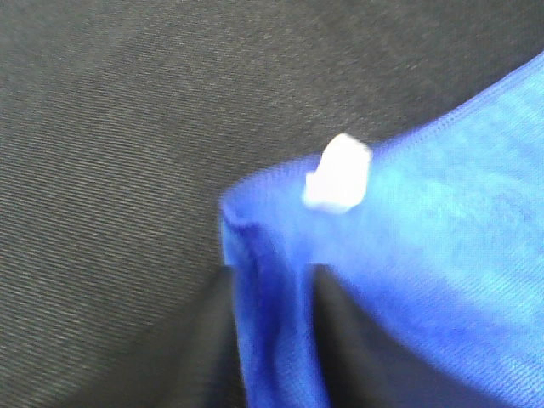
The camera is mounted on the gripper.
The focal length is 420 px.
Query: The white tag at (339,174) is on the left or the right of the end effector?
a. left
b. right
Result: b
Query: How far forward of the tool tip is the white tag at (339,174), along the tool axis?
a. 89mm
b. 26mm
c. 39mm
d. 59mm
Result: d
